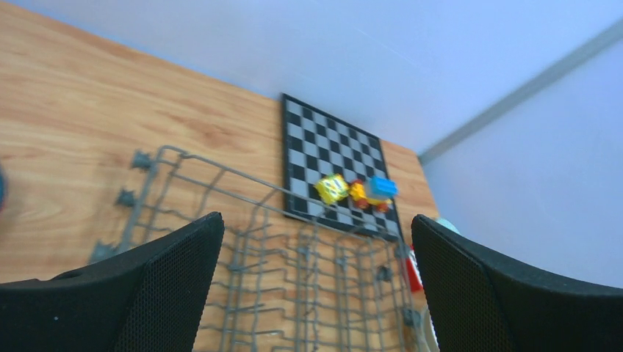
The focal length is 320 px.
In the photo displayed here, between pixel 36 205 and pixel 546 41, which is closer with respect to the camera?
pixel 36 205

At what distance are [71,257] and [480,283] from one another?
0.437 meters

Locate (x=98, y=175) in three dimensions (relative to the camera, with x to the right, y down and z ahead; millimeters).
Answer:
(-297, -5, 427)

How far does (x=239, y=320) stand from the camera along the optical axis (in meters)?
0.441

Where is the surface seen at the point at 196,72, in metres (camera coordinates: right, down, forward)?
(-0.241, -0.212, 0.630)

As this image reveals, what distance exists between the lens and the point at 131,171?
0.457 meters

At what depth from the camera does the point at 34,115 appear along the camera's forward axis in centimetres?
41.5

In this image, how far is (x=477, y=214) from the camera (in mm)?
891

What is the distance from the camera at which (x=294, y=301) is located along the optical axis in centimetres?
50.5

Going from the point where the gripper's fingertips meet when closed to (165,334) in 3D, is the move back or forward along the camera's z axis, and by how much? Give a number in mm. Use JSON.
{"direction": "back", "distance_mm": 55}

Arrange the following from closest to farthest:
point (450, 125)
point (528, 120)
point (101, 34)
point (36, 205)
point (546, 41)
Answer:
point (36, 205), point (101, 34), point (546, 41), point (528, 120), point (450, 125)

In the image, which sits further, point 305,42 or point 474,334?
point 305,42

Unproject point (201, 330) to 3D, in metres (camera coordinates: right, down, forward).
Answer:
(-0.149, 0.196, 0.406)

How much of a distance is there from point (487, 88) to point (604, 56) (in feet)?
0.796

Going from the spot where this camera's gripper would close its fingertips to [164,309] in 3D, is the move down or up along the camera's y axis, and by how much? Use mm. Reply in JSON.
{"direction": "down", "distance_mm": 20}

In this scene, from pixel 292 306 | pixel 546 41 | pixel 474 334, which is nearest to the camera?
pixel 474 334

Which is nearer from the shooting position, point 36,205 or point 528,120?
point 36,205

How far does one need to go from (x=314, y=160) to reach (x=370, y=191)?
0.134m

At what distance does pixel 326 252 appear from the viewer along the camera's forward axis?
0.599 metres

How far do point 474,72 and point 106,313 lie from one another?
0.876m

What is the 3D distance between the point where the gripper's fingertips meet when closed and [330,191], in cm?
48.5

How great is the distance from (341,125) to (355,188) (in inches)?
8.12

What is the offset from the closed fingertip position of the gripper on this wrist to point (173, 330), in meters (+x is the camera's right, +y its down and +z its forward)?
(-0.045, 0.029, -0.050)

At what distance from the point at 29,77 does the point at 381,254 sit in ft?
2.198

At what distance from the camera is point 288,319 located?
48.5 centimetres

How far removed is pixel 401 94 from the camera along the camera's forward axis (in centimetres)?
79.5

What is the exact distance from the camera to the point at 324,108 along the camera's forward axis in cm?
79.1
